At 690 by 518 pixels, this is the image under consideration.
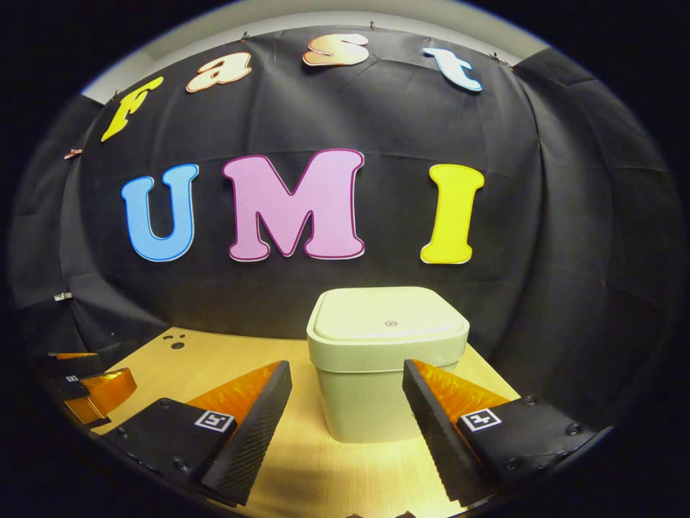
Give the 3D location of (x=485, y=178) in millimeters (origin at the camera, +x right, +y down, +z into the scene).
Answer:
(385, -254, 517)

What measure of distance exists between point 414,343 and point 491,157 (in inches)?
24.23

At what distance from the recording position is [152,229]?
1.694 ft

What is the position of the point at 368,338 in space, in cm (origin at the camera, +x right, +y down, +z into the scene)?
(2.3, 9.0, 22.0)

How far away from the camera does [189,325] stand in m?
0.706

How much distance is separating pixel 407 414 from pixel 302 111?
2.390 feet

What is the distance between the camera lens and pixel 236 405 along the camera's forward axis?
0.078 metres

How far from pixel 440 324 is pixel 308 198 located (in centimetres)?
43.4

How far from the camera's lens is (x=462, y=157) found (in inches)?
19.78

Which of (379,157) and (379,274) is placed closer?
(379,157)

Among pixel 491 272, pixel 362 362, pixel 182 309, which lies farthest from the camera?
pixel 182 309

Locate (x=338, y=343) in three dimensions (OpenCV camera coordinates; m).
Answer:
(-0.006, 0.095, 0.216)

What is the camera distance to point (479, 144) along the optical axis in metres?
0.487

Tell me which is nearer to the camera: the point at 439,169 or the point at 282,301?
the point at 439,169

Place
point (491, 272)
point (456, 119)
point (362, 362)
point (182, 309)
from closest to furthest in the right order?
point (362, 362) < point (456, 119) < point (491, 272) < point (182, 309)

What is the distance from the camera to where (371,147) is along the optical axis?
50.2 cm

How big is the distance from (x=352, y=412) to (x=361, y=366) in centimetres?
10.0

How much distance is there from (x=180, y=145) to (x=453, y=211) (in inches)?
31.50

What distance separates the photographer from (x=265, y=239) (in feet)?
1.863

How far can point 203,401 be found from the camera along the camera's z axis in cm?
7.5

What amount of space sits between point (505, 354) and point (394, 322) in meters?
0.727

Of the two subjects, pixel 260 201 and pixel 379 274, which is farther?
pixel 379 274

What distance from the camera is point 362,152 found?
1.659ft
